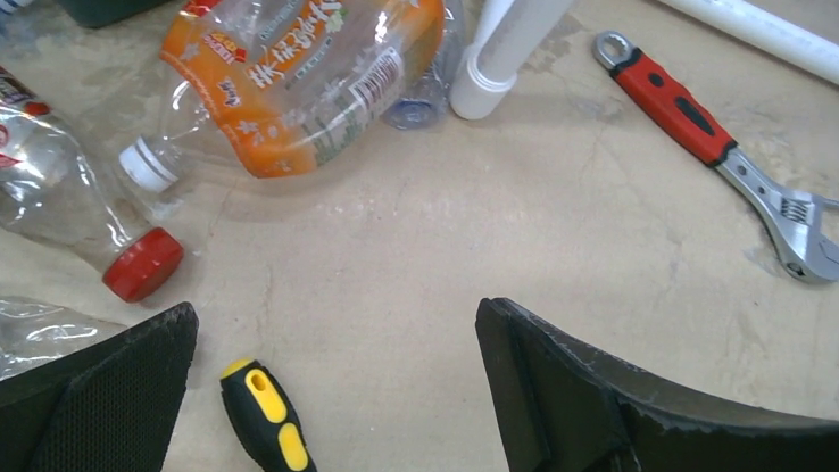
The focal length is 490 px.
Which of the gripper's sides, left or right, faces the red-capped bottle near (18, 167) from the wrist camera's view?

left

A crop window is centered on the crushed orange-labelled bottle near (314, 54). To re-center it on the red-capped bottle near (18, 167), which way should it slide, right or left?

left

